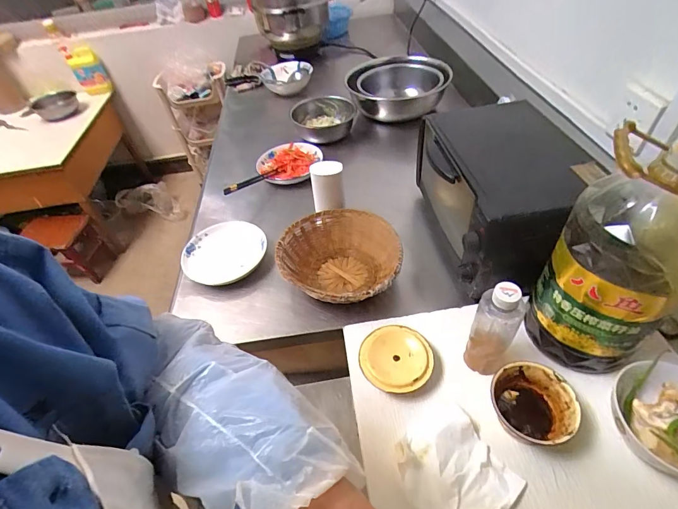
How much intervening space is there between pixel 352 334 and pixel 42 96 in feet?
6.77

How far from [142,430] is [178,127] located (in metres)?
2.12

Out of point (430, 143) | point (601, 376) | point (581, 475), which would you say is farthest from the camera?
point (430, 143)

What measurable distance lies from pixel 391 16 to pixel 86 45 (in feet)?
4.75

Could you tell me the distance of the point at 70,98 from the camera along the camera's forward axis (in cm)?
182.0

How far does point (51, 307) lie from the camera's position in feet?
0.76

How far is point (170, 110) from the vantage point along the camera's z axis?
1.93 m

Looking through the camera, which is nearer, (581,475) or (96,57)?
(581,475)

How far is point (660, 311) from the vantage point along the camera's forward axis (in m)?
0.43

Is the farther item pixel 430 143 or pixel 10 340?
pixel 430 143

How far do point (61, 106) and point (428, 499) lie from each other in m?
2.28

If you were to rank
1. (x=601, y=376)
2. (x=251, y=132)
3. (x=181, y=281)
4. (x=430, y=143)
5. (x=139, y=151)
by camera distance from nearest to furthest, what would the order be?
(x=601, y=376) → (x=430, y=143) → (x=181, y=281) → (x=251, y=132) → (x=139, y=151)

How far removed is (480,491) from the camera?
0.47 meters

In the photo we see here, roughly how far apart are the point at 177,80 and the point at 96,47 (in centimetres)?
43.1

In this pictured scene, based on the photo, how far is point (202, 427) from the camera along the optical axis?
0.25 metres

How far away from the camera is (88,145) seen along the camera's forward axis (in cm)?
199.3

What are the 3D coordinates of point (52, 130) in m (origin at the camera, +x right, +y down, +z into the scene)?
(-1.438, -0.623, 1.838)

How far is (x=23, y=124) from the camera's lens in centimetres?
175.2

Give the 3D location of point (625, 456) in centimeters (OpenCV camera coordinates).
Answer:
(37.9, 26.8, 48.5)

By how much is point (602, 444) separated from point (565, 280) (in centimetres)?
23.3

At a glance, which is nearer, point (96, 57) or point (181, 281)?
point (181, 281)

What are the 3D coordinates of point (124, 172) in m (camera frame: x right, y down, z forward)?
(-1.251, -0.481, 2.135)

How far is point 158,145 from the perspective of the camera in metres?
2.27
